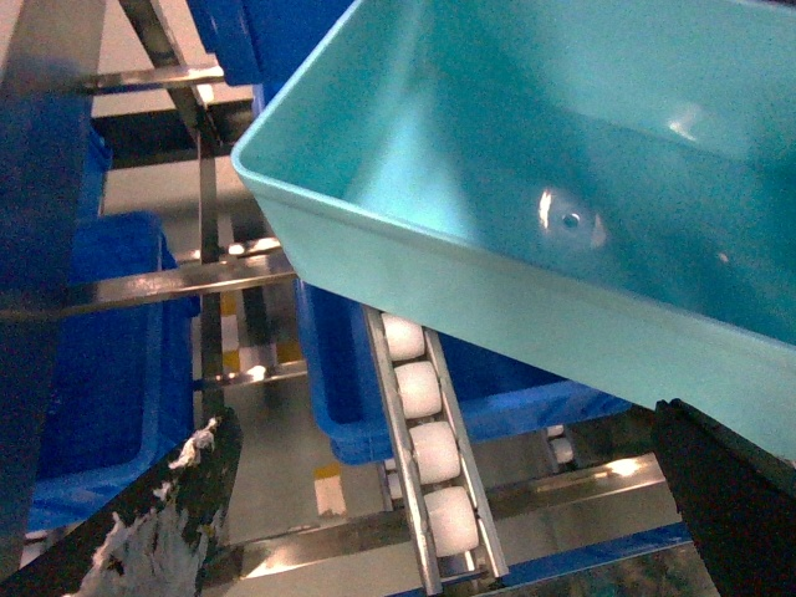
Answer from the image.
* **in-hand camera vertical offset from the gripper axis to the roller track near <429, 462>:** Down 0.126m.
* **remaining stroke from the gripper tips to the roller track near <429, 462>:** 0.103m.
